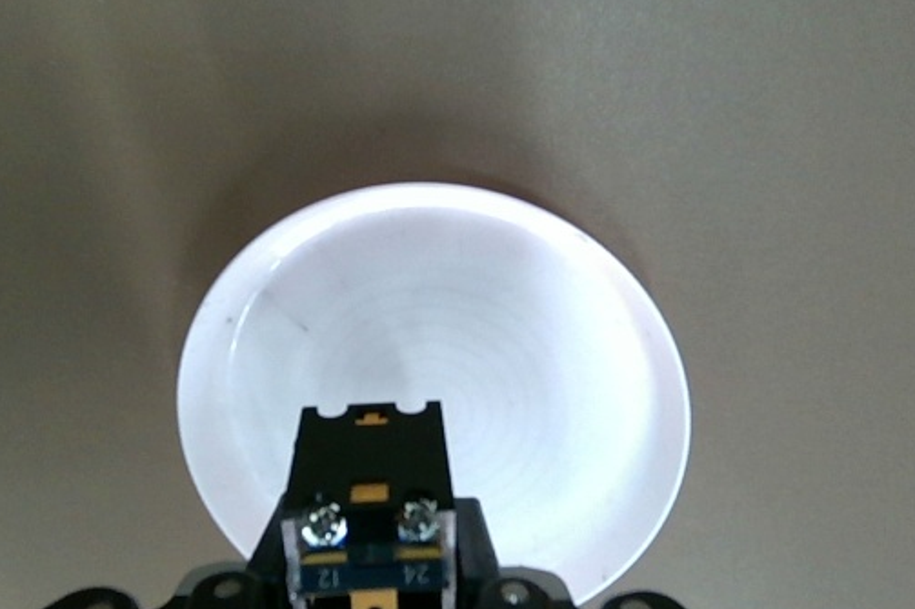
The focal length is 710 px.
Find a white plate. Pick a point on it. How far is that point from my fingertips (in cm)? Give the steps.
Where the fingertips would meet: pixel (387, 538), depth ≈ 16.4 cm
White plate: pixel (406, 293), depth ≈ 24.8 cm
Forward = object depth - fingertip depth = 24.8 - 16.4 = 8.4 cm
Right of the fingertips ≈ 0.1 cm
Down from the fingertips ≈ -5.6 cm
Distance = √(forward² + right² + down²) = √(8.4² + 0.1² + (-5.6)²) = 10.1 cm
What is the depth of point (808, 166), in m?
0.228
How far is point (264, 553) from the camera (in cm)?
13.2
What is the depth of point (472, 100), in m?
0.231
